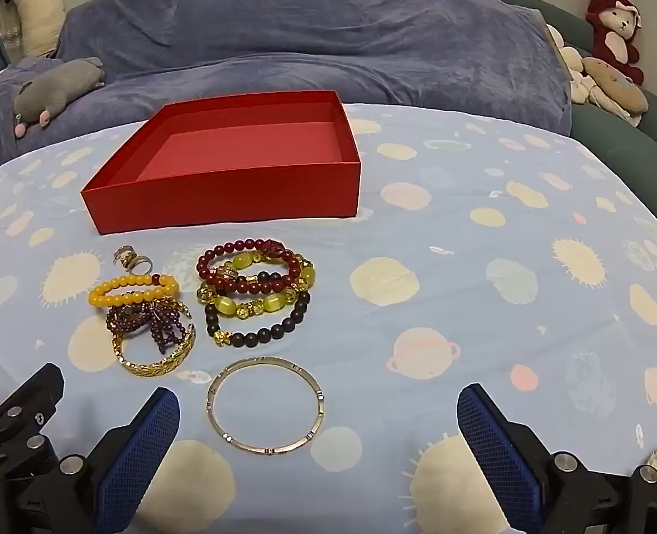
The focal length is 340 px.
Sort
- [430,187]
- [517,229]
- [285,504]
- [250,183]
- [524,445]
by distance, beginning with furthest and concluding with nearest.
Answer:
[430,187]
[517,229]
[250,183]
[285,504]
[524,445]

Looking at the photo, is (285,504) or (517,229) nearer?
(285,504)

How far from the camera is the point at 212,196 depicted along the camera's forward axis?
0.853 feet

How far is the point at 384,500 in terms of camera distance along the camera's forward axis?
0.130 metres

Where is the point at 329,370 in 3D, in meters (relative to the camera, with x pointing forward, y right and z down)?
(0.182, 0.000, 0.056)

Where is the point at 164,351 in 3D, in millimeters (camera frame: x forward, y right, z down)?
(187, -98, 50)

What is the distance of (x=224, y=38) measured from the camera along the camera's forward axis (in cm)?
108.4

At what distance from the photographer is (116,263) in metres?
0.245

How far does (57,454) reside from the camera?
128mm

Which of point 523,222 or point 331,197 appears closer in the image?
point 331,197

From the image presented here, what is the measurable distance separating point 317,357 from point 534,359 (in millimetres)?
136

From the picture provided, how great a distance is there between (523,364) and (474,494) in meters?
0.088

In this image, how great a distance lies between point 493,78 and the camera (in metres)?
0.950

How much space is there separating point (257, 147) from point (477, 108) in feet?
2.725

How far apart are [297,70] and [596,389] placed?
1032mm

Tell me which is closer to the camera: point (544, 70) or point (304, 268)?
point (304, 268)

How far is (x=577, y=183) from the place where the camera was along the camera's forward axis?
379mm

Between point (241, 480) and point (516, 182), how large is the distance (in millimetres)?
396

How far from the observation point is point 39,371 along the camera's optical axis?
0.109 m

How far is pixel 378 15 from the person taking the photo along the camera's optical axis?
3.547ft

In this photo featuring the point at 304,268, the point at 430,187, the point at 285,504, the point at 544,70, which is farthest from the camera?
the point at 544,70

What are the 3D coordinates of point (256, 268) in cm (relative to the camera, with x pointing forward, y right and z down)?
(24.3, -5.1, 0.0)

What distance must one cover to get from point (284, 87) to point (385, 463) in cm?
96.1
